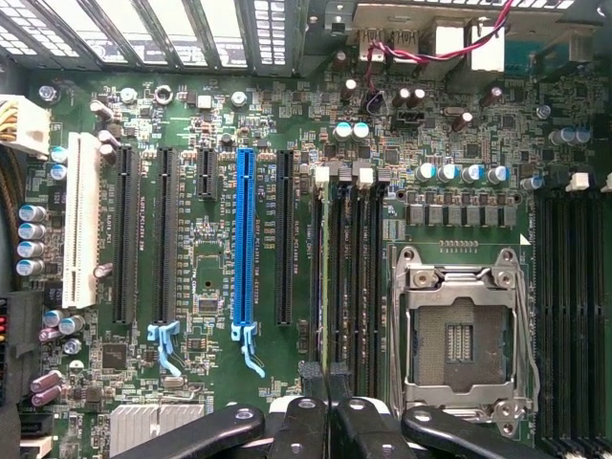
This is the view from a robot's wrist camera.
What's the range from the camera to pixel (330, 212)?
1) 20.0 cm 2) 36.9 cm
1
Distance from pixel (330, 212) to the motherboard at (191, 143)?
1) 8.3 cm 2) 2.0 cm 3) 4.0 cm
1
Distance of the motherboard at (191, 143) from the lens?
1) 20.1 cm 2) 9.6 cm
1
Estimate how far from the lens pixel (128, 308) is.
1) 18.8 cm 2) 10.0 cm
1
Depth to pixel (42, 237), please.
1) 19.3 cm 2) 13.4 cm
1
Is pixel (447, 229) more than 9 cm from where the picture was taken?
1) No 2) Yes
2
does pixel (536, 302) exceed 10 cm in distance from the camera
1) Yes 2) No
1
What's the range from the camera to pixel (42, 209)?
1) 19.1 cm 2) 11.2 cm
1
